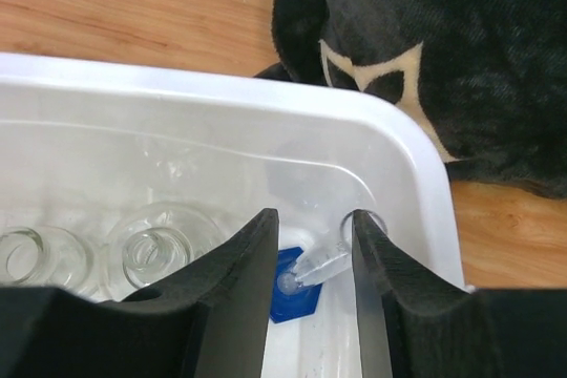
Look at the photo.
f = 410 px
Input: Need the left-right offset of the white bin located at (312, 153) wrt the fingertips. Report lengths in centimetres.
Output: 0.3 cm to the left.
Input: What's the along-axis gap between the gripper tips and the white bin, in centimetres?
Output: 5.3 cm.
